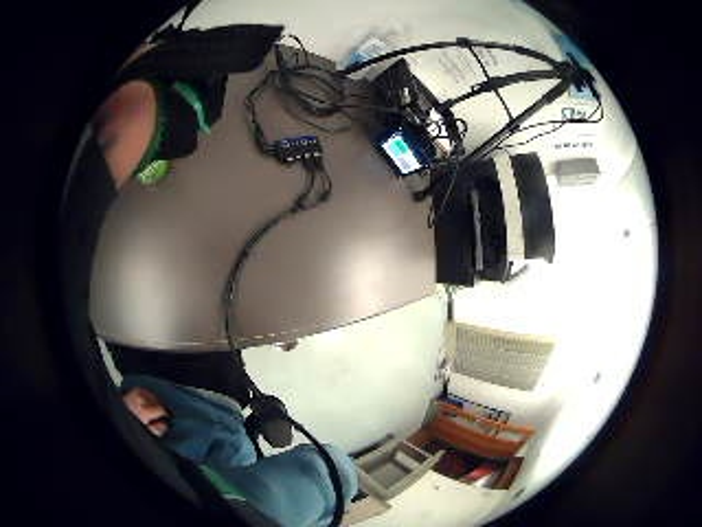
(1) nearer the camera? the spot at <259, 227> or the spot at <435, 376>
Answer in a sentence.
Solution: Between the spot at <259, 227> and the spot at <435, 376>, the one closer to the camera is the spot at <259, 227>.
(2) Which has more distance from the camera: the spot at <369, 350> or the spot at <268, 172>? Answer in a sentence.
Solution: Checking the spot at <268, 172> against the spot at <369, 350>, the farther from the camera turns out to be the spot at <369, 350>.
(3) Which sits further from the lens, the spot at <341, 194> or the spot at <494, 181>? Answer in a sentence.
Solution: Of the spot at <494, 181> and the spot at <341, 194>, the more distant from the viewpoint is the spot at <494, 181>.
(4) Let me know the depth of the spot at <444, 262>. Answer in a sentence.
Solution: The distance from the camera to the spot at <444, 262> is 26 in.
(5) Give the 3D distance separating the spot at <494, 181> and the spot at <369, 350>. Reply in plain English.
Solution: Straight-line distance, the spot at <494, 181> to the spot at <369, 350>: 60 in.
